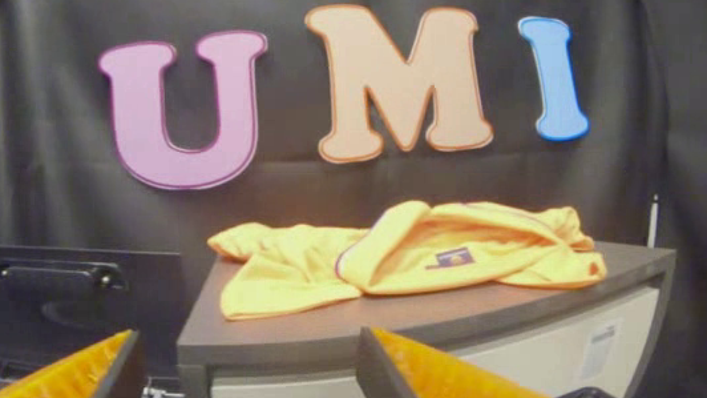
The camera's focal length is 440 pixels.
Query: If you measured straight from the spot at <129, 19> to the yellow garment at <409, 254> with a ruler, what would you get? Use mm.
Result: Around 666 mm
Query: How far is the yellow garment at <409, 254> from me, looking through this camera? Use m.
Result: Around 0.327 m
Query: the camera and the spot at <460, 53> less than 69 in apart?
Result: Yes
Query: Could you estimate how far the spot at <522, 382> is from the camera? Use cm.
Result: Around 26.3 cm
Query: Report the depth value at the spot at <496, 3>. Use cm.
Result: Around 77.4 cm
